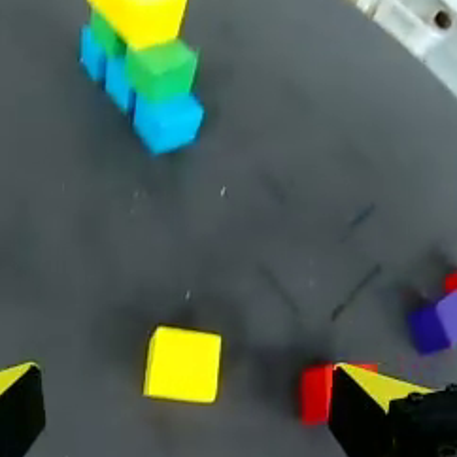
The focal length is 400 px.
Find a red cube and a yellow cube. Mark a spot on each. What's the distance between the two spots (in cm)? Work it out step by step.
Red cube: at (320, 391), depth ~ 18.1 cm
Yellow cube: at (184, 363), depth ~ 16.7 cm
Difference across the image ~ 7.0 cm
Depth difference = 18.1 - 16.7 = 1.4 cm
Total distance = sqrt(difference across the image**2 + depth difference**2) = sqrt(7.0**2 + 1.4**2) = 7.1 cm
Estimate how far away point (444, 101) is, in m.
0.358
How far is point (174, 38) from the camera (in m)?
0.211
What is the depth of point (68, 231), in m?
0.213
